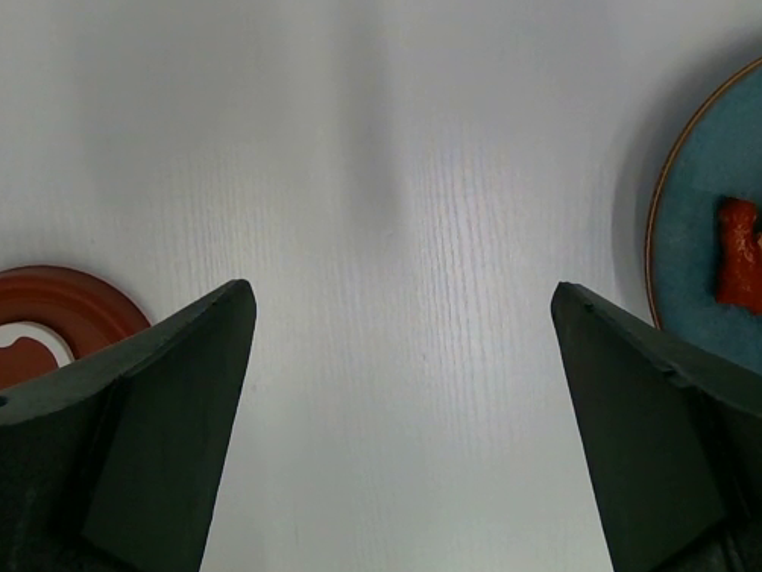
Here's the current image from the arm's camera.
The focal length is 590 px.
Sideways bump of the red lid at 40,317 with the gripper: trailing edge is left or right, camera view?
Right.

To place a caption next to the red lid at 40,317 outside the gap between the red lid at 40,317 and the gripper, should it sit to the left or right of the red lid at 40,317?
Left.

